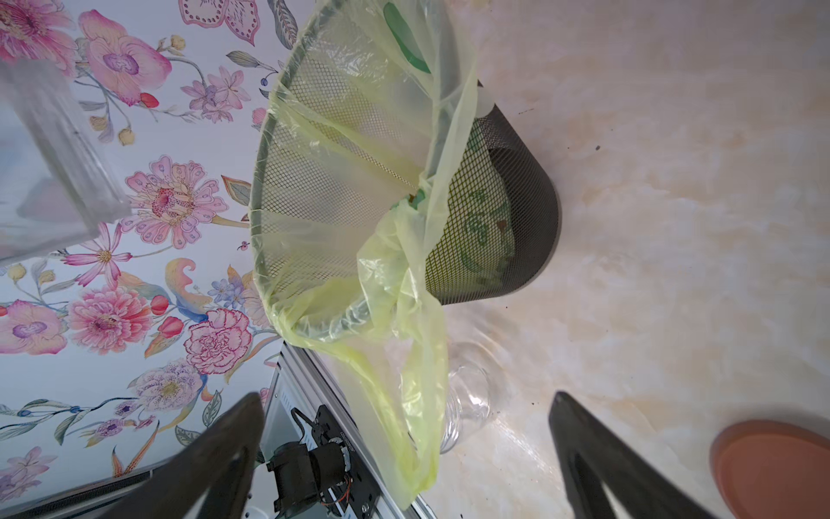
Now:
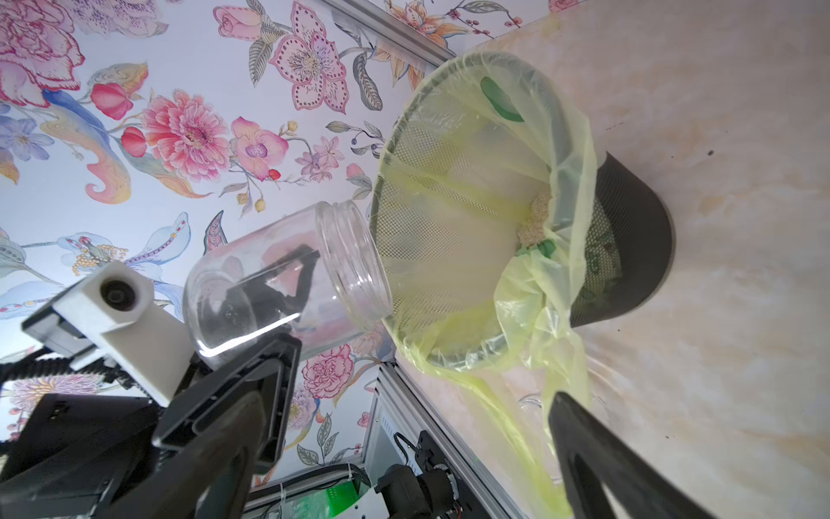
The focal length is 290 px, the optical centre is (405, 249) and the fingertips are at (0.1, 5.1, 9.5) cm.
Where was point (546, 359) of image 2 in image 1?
[409, 328]
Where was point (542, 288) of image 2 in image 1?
[401, 243]
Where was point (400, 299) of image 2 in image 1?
[284, 261]
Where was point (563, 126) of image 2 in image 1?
[453, 59]
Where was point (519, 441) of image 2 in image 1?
[389, 415]
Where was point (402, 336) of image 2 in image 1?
[272, 302]
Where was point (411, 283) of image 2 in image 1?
[299, 245]
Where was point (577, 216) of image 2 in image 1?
[443, 157]
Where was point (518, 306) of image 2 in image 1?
[381, 266]
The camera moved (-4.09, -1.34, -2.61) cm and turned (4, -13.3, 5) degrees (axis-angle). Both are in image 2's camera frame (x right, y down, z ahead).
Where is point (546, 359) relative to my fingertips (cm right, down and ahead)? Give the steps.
Match in image 1: (409, 328)
Lens distortion: small
Without the rotation = (409, 328) rotated by (-4, 13.3, -5) degrees = (487, 350)
Parallax in x = 487 - 546 = -59 px
Pixels from centre = 487 - 405 = 82 px
Depth = (focal length * move right - pixels from centre * move ahead) / parallax = (290 * (-4.09) - 82 * (-2.61)) / (-59) = (-1186.1 - (-214.02)) / (-59) = -972.08 / (-59) = 16.5 cm
Right of the camera ≈ 8.0 cm
Down from the camera ≈ 5.9 cm
From the fingertips = (right, down, depth) - fingertips = (8.0, 5.9, 16.5) - (0.1, 5.1, 9.5) = (7.9, 0.8, 7.0) cm
Between the fingers? no
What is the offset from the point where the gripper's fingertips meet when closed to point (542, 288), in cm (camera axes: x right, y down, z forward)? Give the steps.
Match in image 1: (401, 243)
Lens distortion: small
Without the rotation = (401, 243) rotated by (-4, 13.3, -5) degrees = (470, 261)
Parallax in x = 470 - 542 = -72 px
Pixels from centre = 470 - 405 = 65 px
Depth = (focal length * move right - pixels from centre * move ahead) / parallax = (290 * (-4.09) - 65 * (-2.61)) / (-72) = (-1186.1 - (-169.65)) / (-72) = -1016.45 / (-72) = 14.1 cm
Right of the camera = (x - centre x) * depth / focal length = (542 - 405) * 14.1 / 290 = 6.7 cm
Down from the camera = (y - centre y) * depth / focal length = (288 - 249) * 14.1 / 290 = 1.9 cm
From the fingertips = (right, down, depth) - fingertips = (6.7, 1.9, 14.1) - (0.1, 5.1, 9.5) = (6.6, -3.2, 4.6) cm
Between the fingers? no
